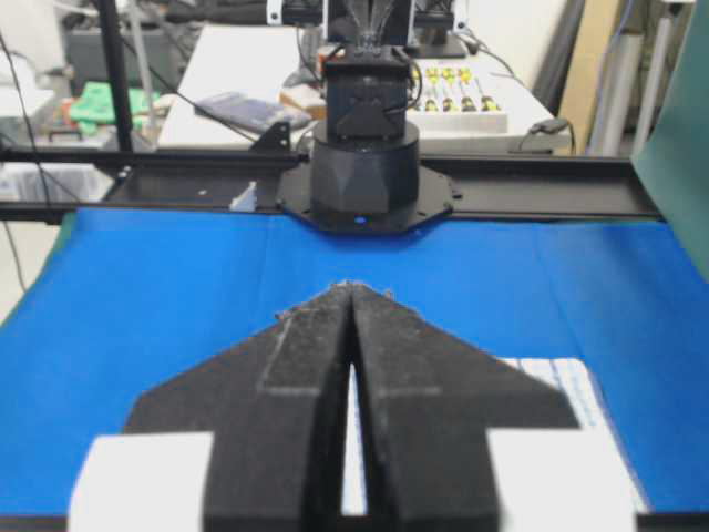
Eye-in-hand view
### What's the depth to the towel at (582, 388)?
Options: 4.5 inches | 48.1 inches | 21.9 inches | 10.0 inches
21.9 inches

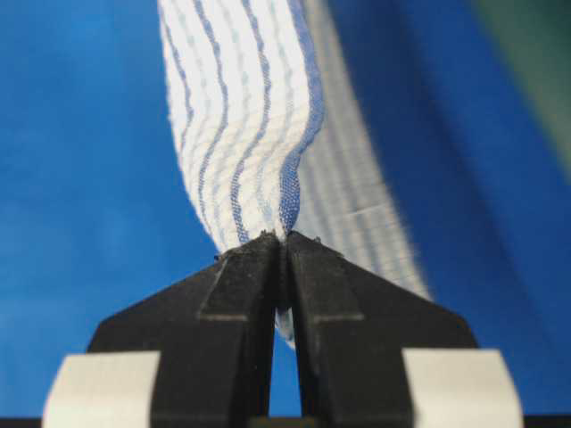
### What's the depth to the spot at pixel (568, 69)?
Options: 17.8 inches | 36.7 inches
17.8 inches

